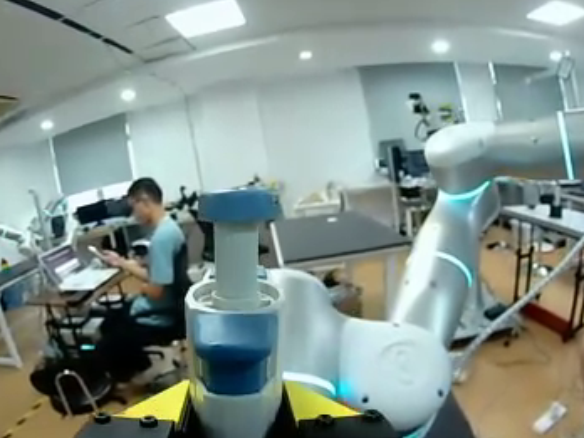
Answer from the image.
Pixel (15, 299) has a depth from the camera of 373 centimetres.
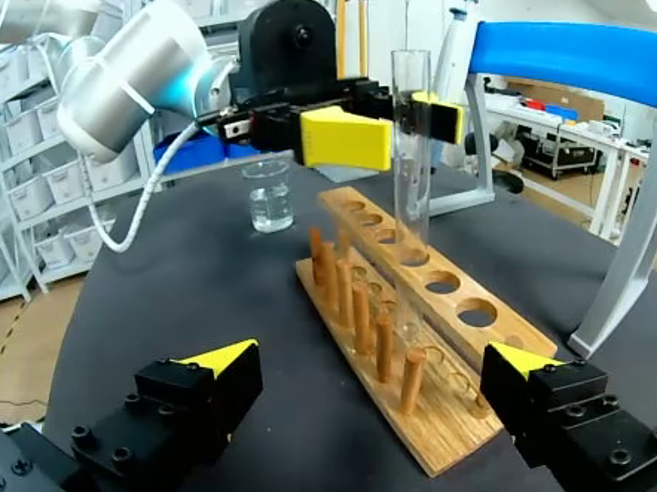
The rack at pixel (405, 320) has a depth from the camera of 22 centimetres.
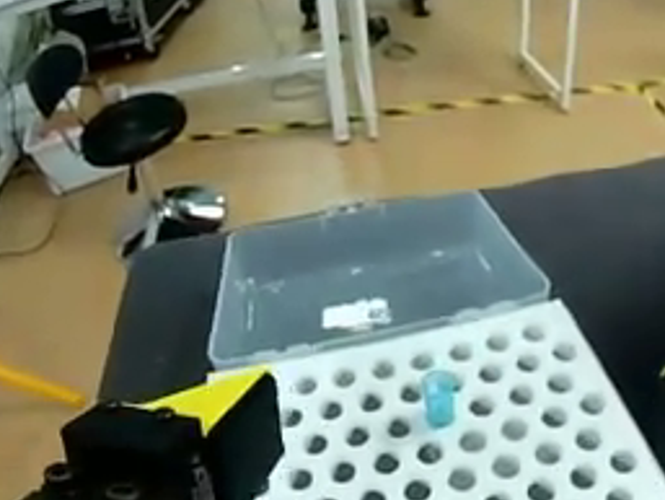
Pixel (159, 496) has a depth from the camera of 8 centimetres.
